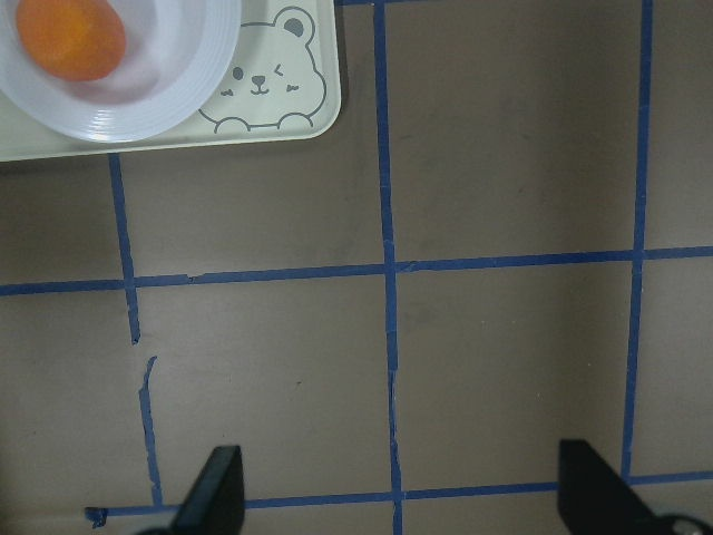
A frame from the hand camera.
1. How far is the spot at pixel (234, 371) from where the picture was taken?
0.503 meters.
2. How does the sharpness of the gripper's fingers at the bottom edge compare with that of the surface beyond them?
The fingers are blurred; the surface is sharper
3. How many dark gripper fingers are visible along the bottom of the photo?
There are two dark gripper fingers visible.
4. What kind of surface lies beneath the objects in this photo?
A brown surface marked with a blue tape grid
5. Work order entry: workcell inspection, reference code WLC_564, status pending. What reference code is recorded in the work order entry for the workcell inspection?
The recorded reference code is WLC_564.
6. Distance of the plate near (179, 83) from the lens?
0.453 meters.
